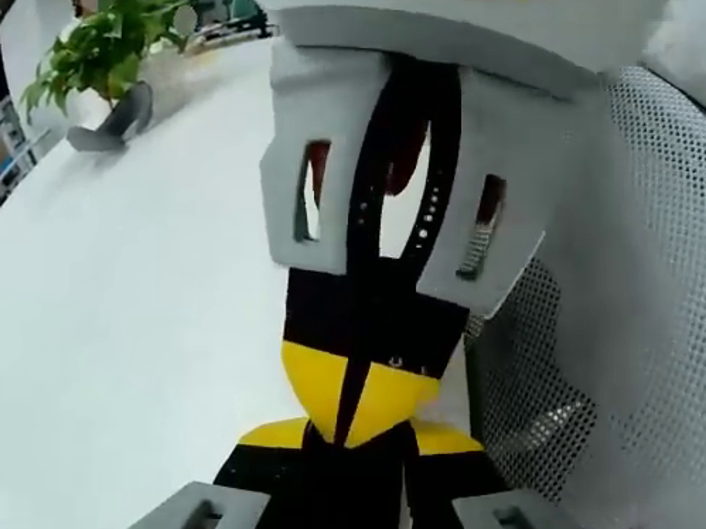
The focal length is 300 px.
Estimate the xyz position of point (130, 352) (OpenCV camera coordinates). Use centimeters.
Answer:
(-14.0, 5.4, 14.4)

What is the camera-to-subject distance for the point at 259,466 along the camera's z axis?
66mm

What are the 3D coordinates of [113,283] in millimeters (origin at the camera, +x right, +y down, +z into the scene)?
(-188, 13, 179)

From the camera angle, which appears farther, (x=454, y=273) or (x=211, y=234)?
(x=211, y=234)

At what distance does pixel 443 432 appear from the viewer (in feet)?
0.289

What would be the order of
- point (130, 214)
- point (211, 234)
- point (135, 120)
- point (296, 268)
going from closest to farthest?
point (296, 268) → point (211, 234) → point (130, 214) → point (135, 120)

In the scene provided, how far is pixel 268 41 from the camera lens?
95.1 centimetres

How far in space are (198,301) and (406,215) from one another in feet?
0.495

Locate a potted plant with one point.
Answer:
[108, 43]

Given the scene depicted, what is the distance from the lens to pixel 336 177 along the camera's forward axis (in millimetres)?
69

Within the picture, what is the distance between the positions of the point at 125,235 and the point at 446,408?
0.282 meters

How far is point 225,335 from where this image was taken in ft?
0.500

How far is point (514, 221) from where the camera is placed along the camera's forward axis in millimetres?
65

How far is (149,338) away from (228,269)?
7.0 centimetres

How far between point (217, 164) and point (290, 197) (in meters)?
0.247

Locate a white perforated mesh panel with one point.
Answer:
(688, 304)

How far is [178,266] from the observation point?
18.6 cm

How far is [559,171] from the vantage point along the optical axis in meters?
0.056

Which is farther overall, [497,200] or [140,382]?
[140,382]
